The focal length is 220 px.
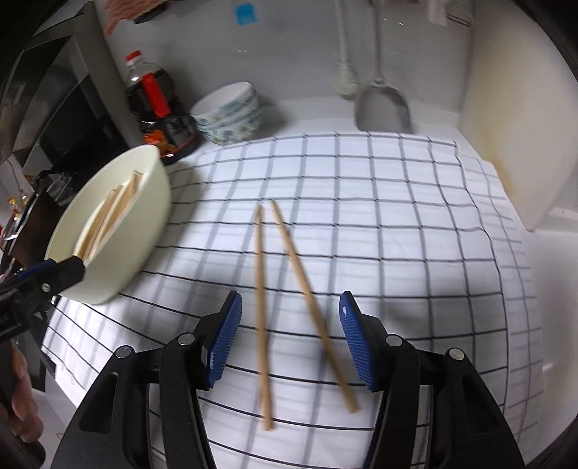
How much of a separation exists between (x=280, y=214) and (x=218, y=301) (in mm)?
119

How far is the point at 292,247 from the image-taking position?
0.226 meters

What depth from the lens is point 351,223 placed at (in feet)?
0.757

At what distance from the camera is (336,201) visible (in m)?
0.252

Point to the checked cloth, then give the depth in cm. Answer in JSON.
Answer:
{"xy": [397, 231], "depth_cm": 21.4}

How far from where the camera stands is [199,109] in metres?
0.311

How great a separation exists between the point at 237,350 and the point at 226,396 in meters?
0.044

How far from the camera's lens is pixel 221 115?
287 mm

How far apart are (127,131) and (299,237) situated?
0.480 m

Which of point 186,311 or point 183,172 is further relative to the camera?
point 183,172

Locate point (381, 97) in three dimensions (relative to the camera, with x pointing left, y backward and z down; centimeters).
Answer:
(-13.7, -26.0, -22.4)

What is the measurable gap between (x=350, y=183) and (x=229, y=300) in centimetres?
21.7

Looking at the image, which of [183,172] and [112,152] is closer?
[183,172]

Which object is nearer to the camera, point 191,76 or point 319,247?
point 319,247

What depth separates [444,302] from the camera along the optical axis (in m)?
0.165

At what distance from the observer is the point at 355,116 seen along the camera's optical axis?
0.982 ft

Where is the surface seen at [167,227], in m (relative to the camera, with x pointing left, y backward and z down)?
(0.172, -0.278, -0.027)

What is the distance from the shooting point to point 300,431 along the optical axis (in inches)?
5.08
